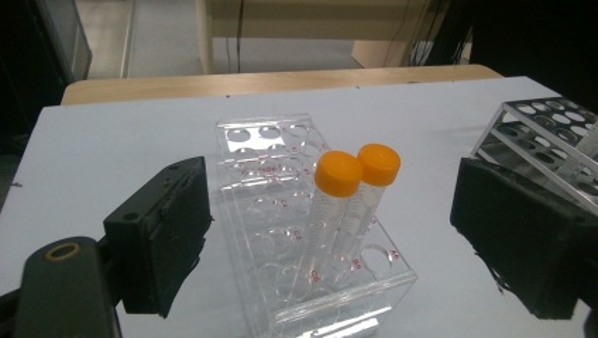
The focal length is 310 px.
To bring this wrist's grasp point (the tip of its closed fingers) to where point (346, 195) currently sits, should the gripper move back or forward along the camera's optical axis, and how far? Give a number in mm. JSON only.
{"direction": "forward", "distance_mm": 26}

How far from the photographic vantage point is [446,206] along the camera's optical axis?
305 mm

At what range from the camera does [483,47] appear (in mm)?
1377

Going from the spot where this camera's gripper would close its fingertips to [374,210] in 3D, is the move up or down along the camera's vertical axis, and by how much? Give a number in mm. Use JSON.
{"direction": "down", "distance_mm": 20}

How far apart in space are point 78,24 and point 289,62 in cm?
120.1

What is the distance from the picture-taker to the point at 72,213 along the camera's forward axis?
242 millimetres

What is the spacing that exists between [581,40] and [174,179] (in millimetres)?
1392

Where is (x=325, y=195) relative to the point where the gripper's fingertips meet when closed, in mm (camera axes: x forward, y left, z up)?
(28, -2, -10)

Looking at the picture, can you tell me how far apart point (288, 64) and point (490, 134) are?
1885mm

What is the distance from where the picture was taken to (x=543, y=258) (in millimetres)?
70

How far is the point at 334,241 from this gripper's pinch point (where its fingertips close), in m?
0.070

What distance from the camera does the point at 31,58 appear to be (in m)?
1.099

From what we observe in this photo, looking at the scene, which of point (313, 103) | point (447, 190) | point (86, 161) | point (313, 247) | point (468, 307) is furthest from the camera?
point (313, 103)

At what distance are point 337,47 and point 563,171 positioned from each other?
238.3cm

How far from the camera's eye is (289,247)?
0.165 metres

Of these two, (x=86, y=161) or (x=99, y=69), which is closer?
(x=86, y=161)

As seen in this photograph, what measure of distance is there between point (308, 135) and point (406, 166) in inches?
6.10

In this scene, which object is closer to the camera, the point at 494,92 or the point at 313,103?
the point at 313,103

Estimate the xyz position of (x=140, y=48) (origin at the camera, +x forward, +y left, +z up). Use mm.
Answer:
(2091, 1091, 831)

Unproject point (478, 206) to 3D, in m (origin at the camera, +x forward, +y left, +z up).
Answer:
(0.090, -0.053, -0.011)

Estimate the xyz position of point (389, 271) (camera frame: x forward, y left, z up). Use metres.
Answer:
(0.160, -0.048, -0.054)

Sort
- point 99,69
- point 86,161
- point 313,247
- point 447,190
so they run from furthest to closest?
point 99,69, point 447,190, point 86,161, point 313,247

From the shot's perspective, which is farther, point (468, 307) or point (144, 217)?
point (468, 307)

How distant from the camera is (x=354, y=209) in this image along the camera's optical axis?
0.534ft

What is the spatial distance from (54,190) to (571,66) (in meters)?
1.424

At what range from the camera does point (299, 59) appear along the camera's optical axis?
2.169 m

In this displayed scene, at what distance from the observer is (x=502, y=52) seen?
128.5 centimetres
